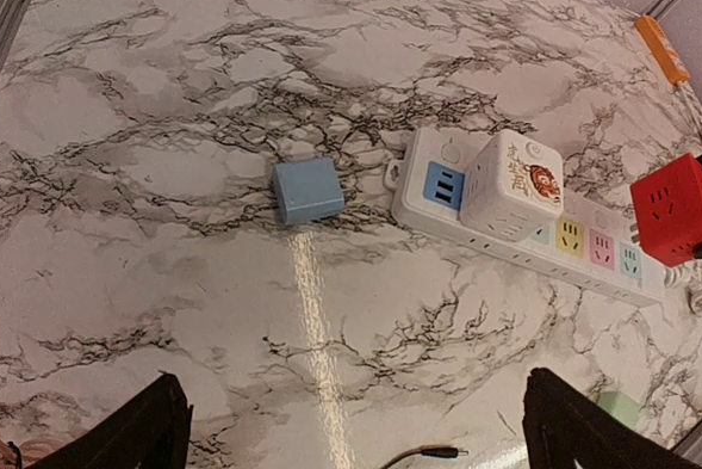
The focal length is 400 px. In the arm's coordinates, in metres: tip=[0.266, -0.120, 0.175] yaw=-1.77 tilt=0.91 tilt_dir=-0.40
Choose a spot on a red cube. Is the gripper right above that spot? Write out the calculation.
Red cube: pixel (679, 213)
Going straight down, the gripper lands at: (291, 384)
Error right in the picture ≈ 0.245 m
Error up in the picture ≈ 0.086 m
Picture right, in the arm's axes = (cos(yaw), sin(yaw)) = (cos(-1.77), sin(-1.77)) = (-0.198, -0.980)
Picture up, in the arm's axes = (-sin(yaw), cos(yaw)) = (0.980, -0.198)
Move = error right × picture right + error up × picture up = 0.245 × (-0.198, -0.980) + 0.086 × (0.980, -0.198) = (0.036, -0.257) m
Target = tip + move = (0.266, -0.120) + (0.036, -0.257) = (0.302, -0.377) m
Distance to move = √(0.036² + (-0.257)²) = 0.260 m
Lined up (within 0.02 m)? 0.260 ≥ 0.02, so no
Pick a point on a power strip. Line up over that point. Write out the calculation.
Power strip: pixel (586, 248)
Going straight down, the gripper lands at: (291, 384)
Error right in the picture ≈ 0.247 m
Error up in the picture ≈ 0.097 m
Picture right, in the arm's axes = (cos(yaw), sin(yaw)) = (cos(-1.77), sin(-1.77)) = (-0.198, -0.980)
Picture up, in the arm's axes = (-sin(yaw), cos(yaw)) = (0.980, -0.198)
Move = error right × picture right + error up × picture up = 0.247 × (-0.198, -0.980) + 0.097 × (0.980, -0.198) = (0.046, -0.261) m
Target = tip + move = (0.266, -0.120) + (0.046, -0.261) = (0.312, -0.381) m
Distance to move = √(0.046² + (-0.261)²) = 0.265 m
Already lined up (within 0.02 m)? 0.265 ≥ 0.02, so no
